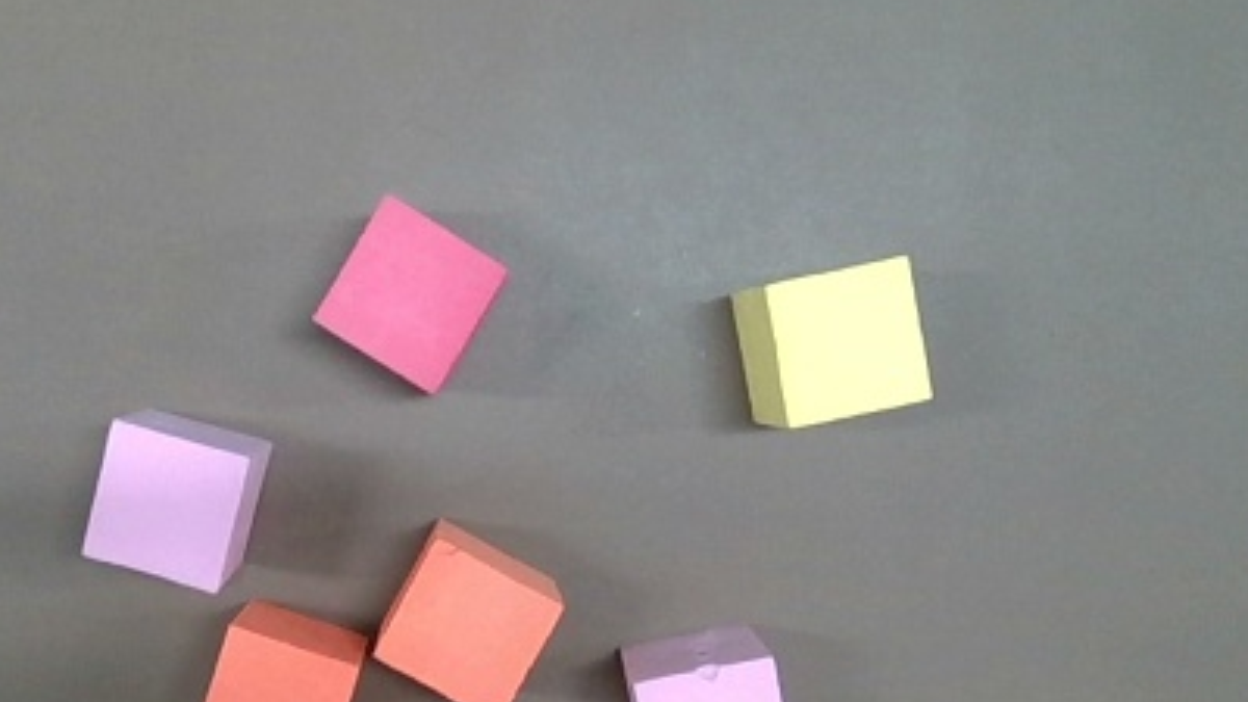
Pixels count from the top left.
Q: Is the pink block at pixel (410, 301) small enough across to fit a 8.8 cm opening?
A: yes
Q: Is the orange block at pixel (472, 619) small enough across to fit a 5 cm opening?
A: no
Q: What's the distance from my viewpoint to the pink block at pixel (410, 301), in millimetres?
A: ~492 mm
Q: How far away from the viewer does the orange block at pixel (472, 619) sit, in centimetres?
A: ~51 cm
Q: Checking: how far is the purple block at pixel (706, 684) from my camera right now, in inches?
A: ~20 in
